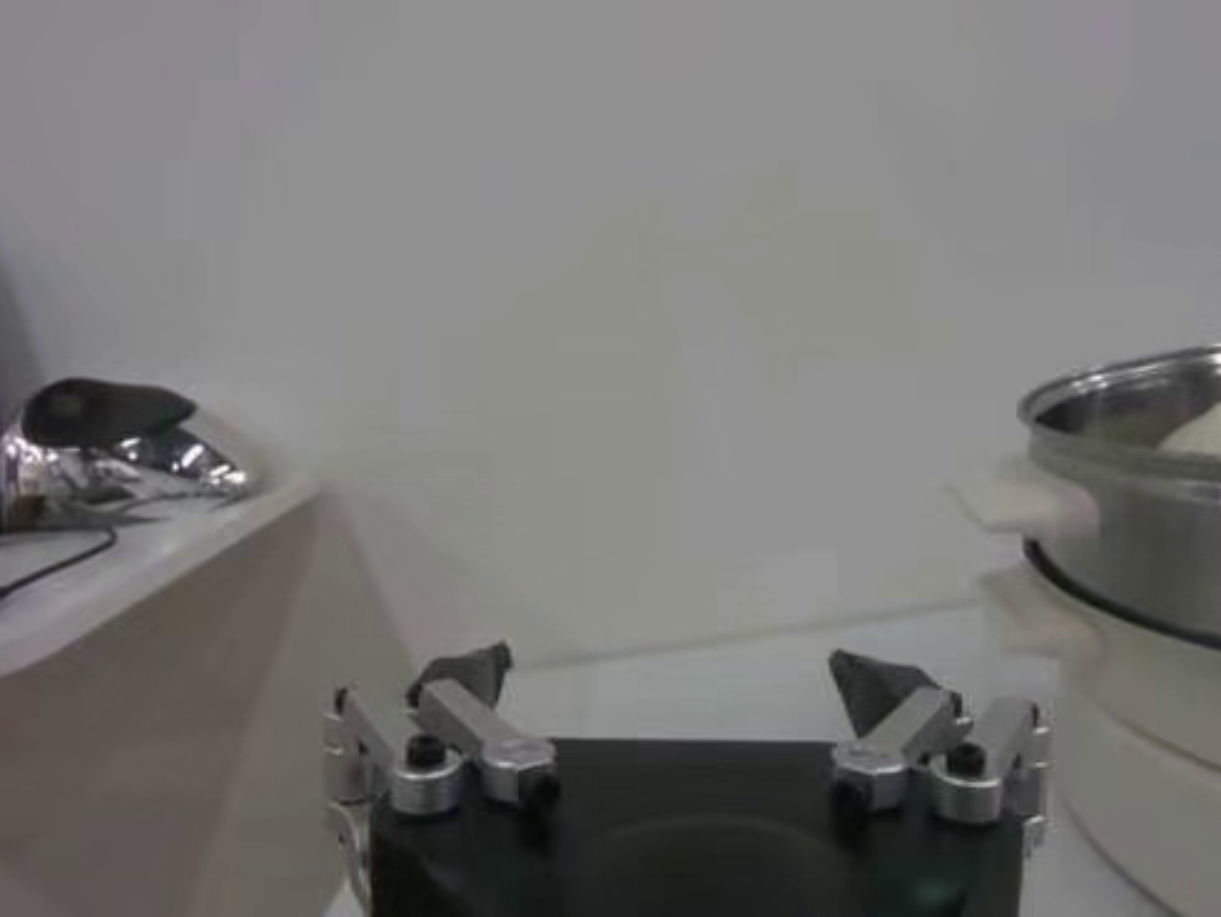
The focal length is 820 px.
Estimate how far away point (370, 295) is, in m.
0.673
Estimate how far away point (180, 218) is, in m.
0.663
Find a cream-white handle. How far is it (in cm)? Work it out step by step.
Position in the image: (1017, 502)
Edge pixels: (953, 486), (1098, 508)
Span in pixels = √((1098 - 953)² + (508 - 486)²) = 147 px
True span ≈ 6.5 cm
Distance from the camera = focal length · true span / span in pixels = 820 · 6.5 / 147 = 36.3 cm
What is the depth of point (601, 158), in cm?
64.5
